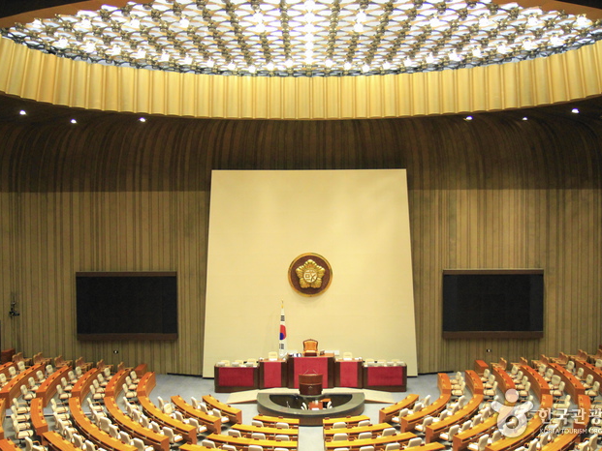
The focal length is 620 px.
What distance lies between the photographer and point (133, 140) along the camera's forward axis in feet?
64.2

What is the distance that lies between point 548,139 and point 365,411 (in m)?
10.1

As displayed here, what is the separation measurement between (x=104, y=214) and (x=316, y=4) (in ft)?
34.6

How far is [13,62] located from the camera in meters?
14.4

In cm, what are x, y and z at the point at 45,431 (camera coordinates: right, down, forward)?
(-512, 412, 1257)

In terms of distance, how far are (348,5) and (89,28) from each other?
18.1ft

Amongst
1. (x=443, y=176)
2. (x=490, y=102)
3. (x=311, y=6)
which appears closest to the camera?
(x=311, y=6)

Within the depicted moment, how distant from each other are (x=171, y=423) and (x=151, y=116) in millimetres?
8706

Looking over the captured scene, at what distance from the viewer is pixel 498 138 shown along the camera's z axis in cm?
1930

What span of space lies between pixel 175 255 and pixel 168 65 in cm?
591

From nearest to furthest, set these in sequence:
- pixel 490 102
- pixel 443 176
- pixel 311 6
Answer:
pixel 311 6
pixel 490 102
pixel 443 176

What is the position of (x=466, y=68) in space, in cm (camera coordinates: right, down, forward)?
(452, -429, 1693)

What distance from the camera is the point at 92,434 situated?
12.2 meters

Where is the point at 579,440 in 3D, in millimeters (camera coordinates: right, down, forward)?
(5125, 3973, 11406)

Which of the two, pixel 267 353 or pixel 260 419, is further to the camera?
pixel 267 353

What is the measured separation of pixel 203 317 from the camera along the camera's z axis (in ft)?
64.2

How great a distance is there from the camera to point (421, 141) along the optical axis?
1952 cm

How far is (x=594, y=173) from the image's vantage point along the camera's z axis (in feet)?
62.5

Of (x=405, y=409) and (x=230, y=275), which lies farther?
(x=230, y=275)

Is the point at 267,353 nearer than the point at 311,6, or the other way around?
the point at 311,6

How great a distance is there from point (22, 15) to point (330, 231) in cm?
1390

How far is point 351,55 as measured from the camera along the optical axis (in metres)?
15.8

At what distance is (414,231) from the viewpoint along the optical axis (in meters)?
19.5
